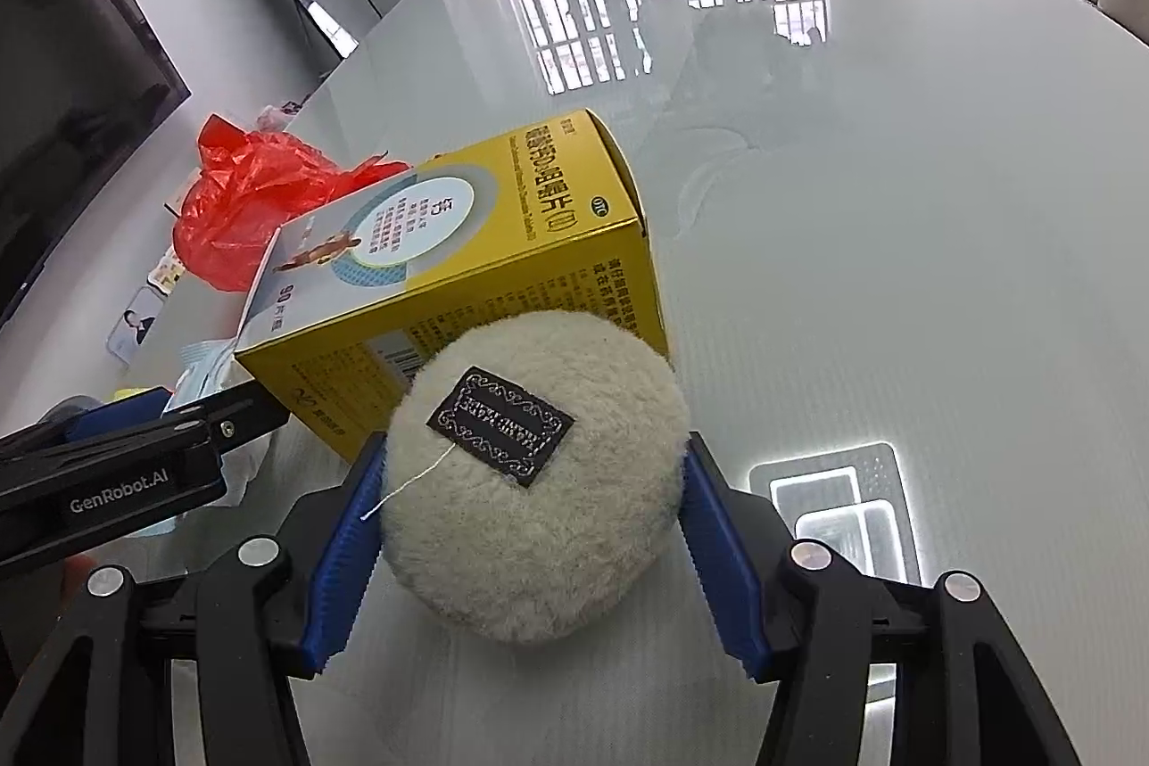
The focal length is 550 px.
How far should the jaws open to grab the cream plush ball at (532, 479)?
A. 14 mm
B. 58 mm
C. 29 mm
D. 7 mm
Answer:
B. 58 mm
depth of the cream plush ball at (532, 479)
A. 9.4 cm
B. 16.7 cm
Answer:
A. 9.4 cm
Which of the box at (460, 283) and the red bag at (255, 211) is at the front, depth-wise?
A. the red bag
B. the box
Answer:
B. the box
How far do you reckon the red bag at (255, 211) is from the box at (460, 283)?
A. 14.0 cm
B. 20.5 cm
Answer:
A. 14.0 cm
